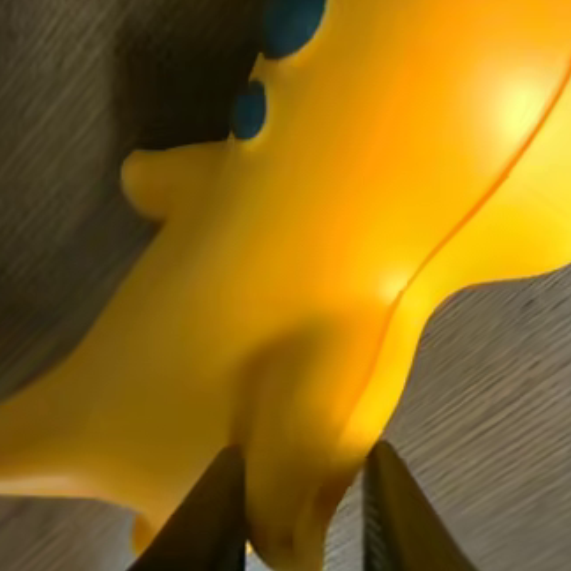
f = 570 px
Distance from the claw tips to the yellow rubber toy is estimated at 0.053 m.
